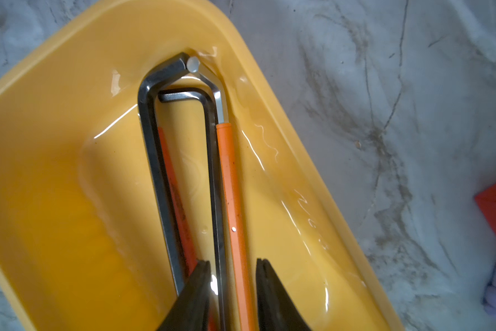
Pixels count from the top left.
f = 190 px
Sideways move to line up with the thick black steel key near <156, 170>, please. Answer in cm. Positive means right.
-5.5
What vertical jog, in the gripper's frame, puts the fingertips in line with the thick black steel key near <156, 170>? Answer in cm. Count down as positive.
-2.5
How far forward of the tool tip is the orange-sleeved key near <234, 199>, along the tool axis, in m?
0.048
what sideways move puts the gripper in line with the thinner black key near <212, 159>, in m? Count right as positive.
-0.017
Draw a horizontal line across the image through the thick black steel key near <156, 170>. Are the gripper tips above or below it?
Below
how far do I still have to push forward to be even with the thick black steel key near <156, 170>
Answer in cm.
5.1
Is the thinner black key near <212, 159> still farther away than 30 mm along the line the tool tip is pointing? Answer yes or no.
Yes
